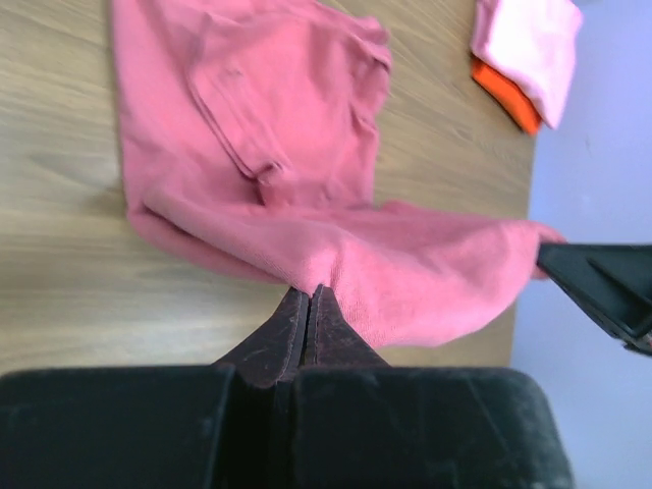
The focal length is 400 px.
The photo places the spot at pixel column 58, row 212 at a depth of 9.6 inches.
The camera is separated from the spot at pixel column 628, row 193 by 26.2 inches.
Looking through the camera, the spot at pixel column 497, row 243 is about 9.7 inches away.
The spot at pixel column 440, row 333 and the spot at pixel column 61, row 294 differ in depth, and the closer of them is the spot at pixel column 440, row 333.
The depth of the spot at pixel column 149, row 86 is 10.7 inches.
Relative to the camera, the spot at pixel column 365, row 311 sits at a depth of 6.4 inches.
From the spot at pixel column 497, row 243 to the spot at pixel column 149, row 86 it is 10.0 inches.
